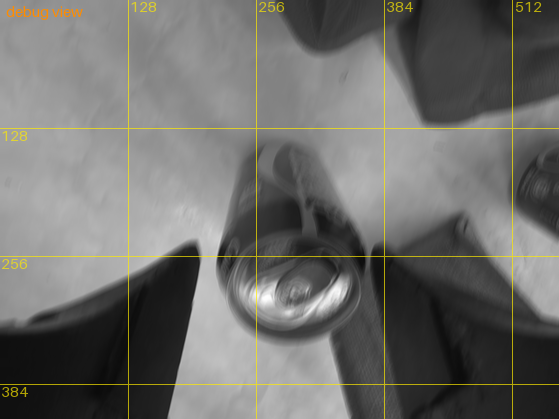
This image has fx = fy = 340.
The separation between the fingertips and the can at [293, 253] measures 2 centimeters.
